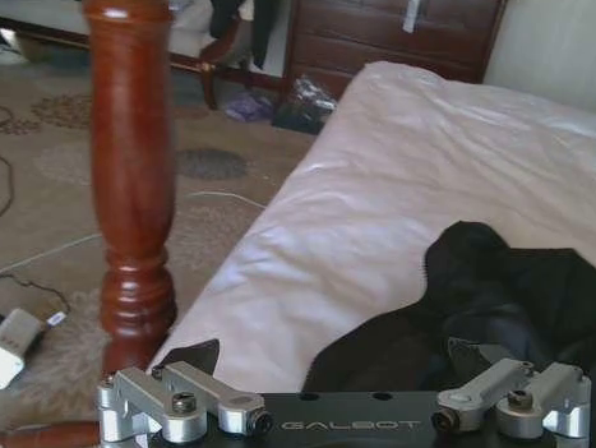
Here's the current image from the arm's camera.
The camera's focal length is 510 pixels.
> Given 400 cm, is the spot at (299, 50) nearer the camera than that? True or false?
True
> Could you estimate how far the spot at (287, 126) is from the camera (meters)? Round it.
Roughly 2.89 m
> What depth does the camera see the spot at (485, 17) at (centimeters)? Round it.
Roughly 269 cm
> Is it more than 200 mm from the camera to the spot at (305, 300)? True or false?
True
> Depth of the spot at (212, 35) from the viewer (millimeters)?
Roughly 2766 mm
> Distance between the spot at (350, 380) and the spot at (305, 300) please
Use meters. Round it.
Roughly 0.15 m
